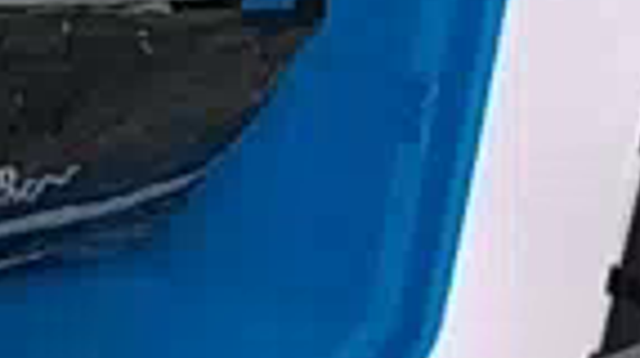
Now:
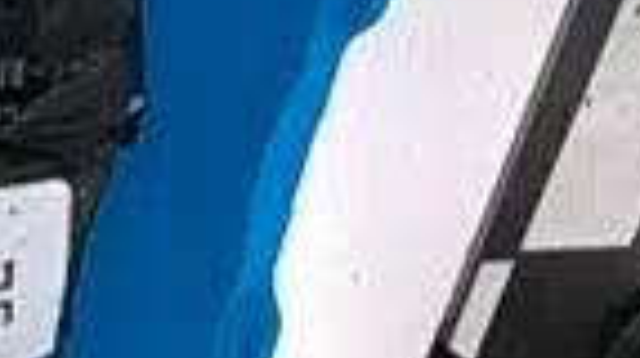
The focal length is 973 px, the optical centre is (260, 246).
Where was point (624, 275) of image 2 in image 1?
out of view
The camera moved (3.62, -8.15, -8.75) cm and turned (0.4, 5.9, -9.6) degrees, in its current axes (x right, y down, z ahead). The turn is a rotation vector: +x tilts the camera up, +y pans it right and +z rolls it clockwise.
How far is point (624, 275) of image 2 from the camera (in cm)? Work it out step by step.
Same point in image 1: out of view, so can't triangulate
Depth ≈ 221.0 cm
